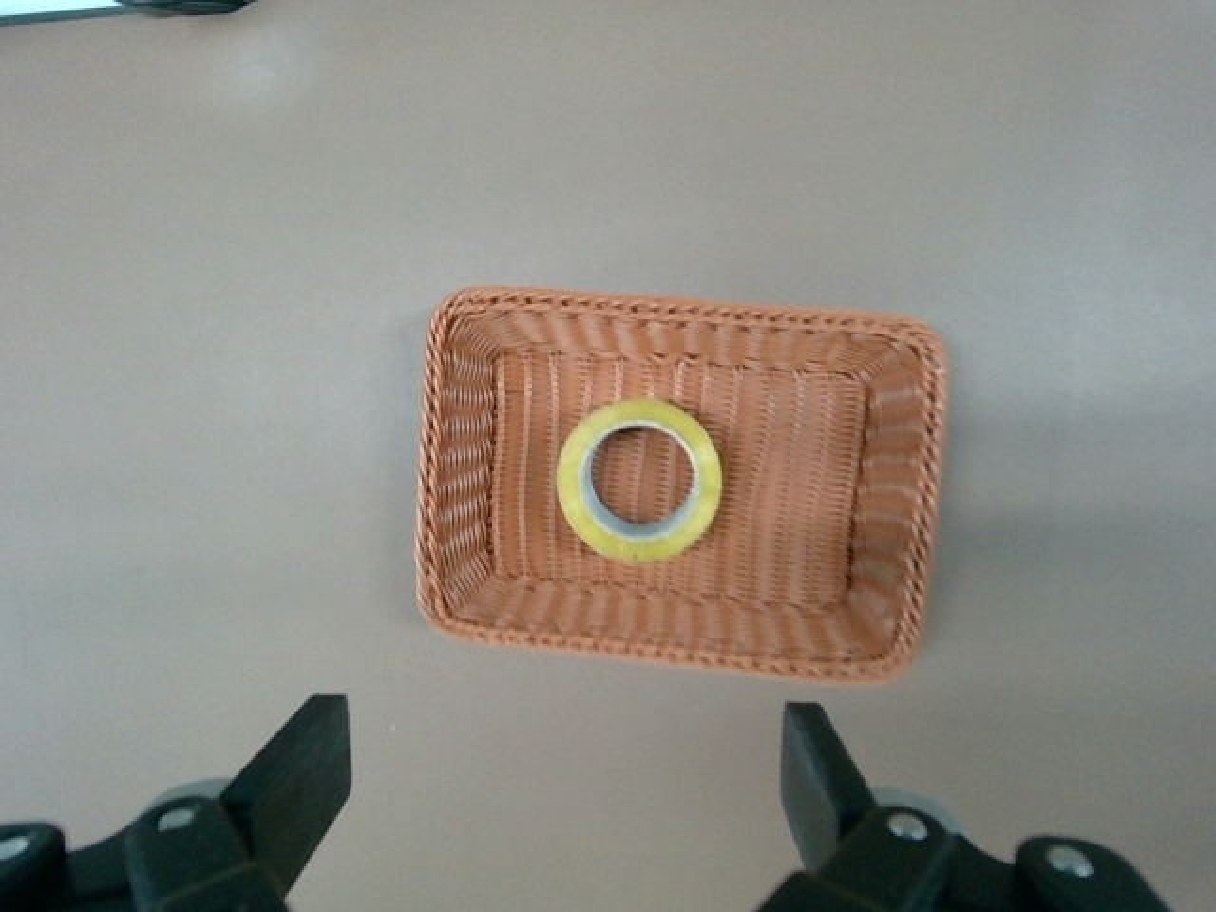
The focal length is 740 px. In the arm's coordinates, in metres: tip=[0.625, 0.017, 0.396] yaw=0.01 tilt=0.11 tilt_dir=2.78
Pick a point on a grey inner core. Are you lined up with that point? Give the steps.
Grey inner core: at (631, 531)
Spot straight below the gripper: (652, 524)
Gap right in the image: about -0.014 m
Gap up in the image: about -0.003 m
Image right, in the arm's axes = (cos(yaw), sin(yaw)) = (cos(0.01), sin(0.01)) = (1.000, 0.010)
Image up, in the arm's axes = (-sin(yaw), cos(yaw)) = (-0.010, 1.000)
Move = gap right * image right + gap up * image up = -0.014 * (1.000, 0.010) + (-0.003) * (-0.010, 1.000) = (-0.014, -0.003) m
Target = tip + move = (0.625, 0.017) + (-0.014, -0.003) = (0.611, 0.014) m
Distance to move = sqrt((-0.014)^2 + (-0.003)^2) = 0.014 m
Lined up (within 0.02 m)? 0.014 < 0.02, so yes
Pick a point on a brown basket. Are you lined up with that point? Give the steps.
Brown basket: at (821, 403)
Spot straight below the gripper: (652, 524)
Gap right in the image: about 0.124 m
Gap up in the image: about 0.085 m
Image right, in the arm's axes = (cos(yaw), sin(yaw)) = (cos(0.01), sin(0.01)) = (1.000, 0.010)
Image up, in the arm's axes = (-sin(yaw), cos(yaw)) = (-0.010, 1.000)
Move = gap right * image right + gap up * image up = 0.124 * (1.000, 0.010) + 0.085 * (-0.010, 1.000) = (0.123, 0.086) m
Target = tip + move = (0.625, 0.017) + (0.123, 0.086) = (0.748, 0.103) m
Distance to move = sqrt(0.123^2 + 0.086^2) = 0.150 m
Lined up (within 0.02 m)? 0.150 >= 0.02, so no
